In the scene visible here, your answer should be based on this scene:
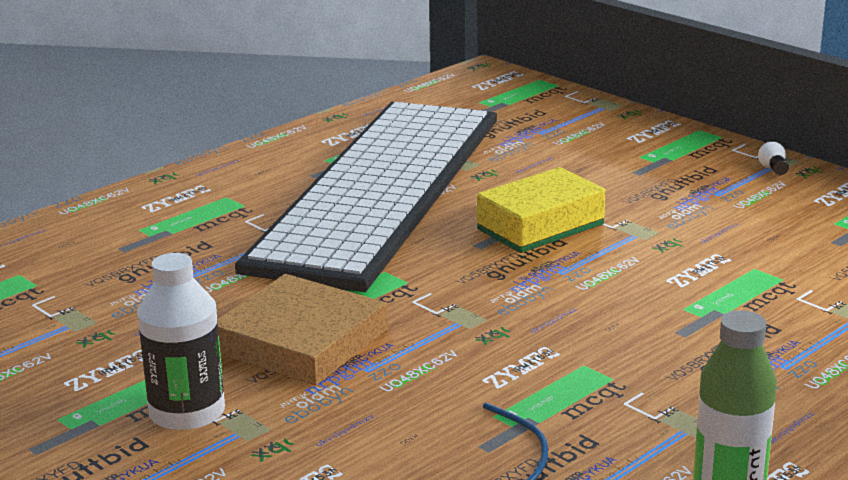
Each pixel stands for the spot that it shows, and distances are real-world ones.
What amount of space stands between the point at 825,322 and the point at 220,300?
53.4 centimetres

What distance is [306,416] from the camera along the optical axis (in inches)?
46.48

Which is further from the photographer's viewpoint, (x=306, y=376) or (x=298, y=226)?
(x=298, y=226)

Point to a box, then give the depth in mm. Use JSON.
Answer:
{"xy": [301, 328], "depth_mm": 1252}

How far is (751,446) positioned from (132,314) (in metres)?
0.579

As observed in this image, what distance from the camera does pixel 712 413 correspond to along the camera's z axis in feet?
3.353

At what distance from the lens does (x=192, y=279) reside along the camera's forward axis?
1.143 m

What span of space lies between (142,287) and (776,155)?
671 mm

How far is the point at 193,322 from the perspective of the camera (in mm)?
1131

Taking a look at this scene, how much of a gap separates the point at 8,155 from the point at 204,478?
2963mm

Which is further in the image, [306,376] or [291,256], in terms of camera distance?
[291,256]

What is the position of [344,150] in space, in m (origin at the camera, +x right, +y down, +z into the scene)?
(-0.086, -0.097, 1.629)

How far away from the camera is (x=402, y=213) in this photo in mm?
1475

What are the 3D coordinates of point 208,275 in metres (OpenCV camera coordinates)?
(-0.201, 0.033, 1.400)

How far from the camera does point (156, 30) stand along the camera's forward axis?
460.8cm

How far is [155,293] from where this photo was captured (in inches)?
44.65

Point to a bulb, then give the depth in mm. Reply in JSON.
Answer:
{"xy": [773, 158], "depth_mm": 1574}

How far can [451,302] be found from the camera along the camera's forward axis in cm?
134.5

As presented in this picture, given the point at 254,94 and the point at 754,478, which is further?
the point at 254,94
